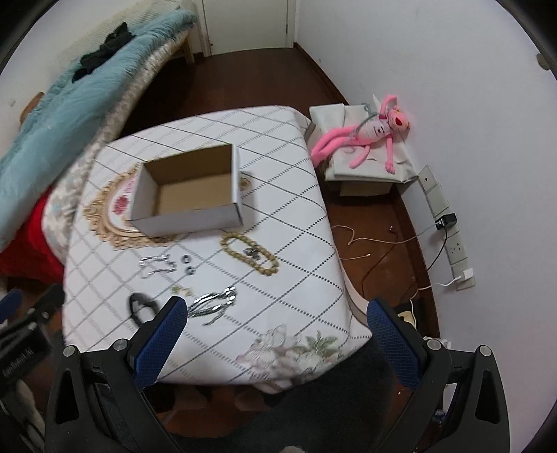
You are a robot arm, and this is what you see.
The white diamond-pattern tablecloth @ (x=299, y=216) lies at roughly 351 millimetres from the camera.
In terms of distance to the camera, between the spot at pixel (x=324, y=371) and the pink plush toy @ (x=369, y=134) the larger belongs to the pink plush toy @ (x=369, y=134).
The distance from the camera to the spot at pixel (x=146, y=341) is 67 millimetres.
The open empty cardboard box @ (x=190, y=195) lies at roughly 364 millimetres from the camera.
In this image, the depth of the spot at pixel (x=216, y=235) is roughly 339 millimetres.
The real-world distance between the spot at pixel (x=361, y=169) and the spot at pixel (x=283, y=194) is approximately 470 millimetres.
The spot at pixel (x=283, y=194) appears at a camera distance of 367 millimetres.
